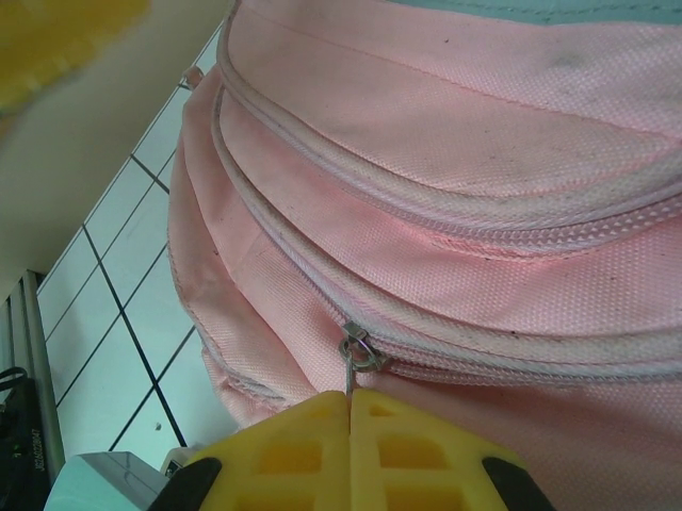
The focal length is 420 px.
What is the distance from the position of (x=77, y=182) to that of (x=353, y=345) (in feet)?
1.835

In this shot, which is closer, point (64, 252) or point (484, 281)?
point (484, 281)

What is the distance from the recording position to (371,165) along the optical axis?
0.108 metres

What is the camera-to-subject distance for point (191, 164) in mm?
190

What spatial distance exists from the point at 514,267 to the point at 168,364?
0.252 m

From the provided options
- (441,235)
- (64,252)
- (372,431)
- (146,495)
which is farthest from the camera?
(64,252)

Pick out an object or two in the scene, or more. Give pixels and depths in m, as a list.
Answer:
- slider (360, 351): 0.102 m

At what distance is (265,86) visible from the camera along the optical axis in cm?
15.8

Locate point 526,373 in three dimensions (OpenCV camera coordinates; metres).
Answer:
(0.037, 0.022, 0.083)

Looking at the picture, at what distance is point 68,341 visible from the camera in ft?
1.270

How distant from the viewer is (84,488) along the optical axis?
0.553 feet

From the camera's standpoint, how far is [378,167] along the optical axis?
107 mm

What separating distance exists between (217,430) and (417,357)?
0.171 meters

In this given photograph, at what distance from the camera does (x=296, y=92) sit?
0.145 metres

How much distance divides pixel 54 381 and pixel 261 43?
354 millimetres

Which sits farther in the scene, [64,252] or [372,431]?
[64,252]

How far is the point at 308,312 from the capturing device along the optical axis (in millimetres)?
115

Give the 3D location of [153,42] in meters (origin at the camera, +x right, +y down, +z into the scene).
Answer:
(-0.230, -0.269, 0.514)
